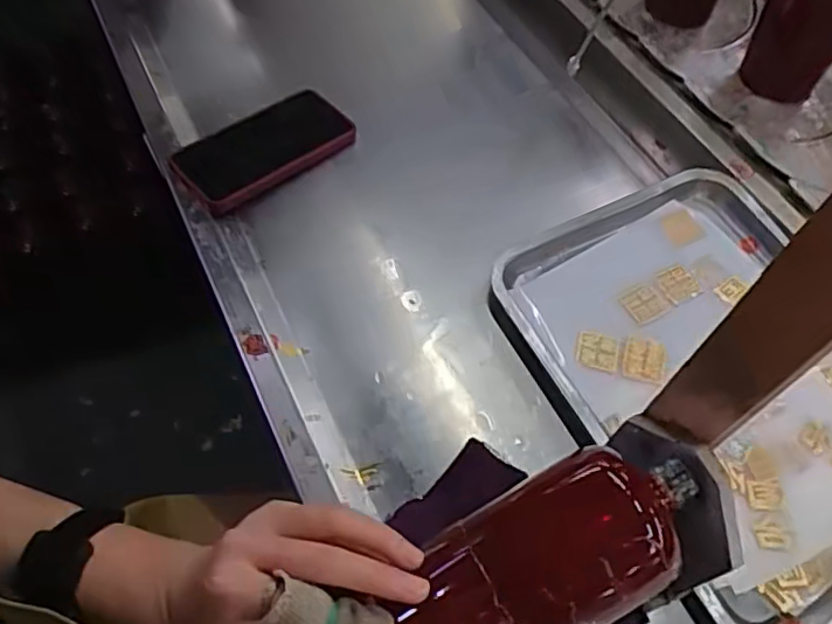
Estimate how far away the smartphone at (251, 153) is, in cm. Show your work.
Edges: (189, 189), (338, 109)
Physical span across the view ≈ 15.9 cm
Apparent span = √((338 − 189)² + (189 − 109)²) = 169 px
Focal length ≈ 670 px
Depth = focal length × physical span / apparent span = 670 × 15.9 / 169 = 63.0 cm
